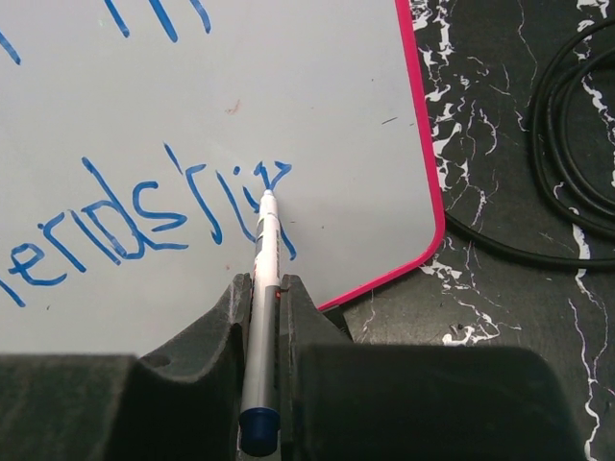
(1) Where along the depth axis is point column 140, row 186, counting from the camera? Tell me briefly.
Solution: Its depth is about 186 mm.
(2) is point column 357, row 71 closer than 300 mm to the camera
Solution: yes
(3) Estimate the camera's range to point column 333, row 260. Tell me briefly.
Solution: Somewhere near 233 mm.
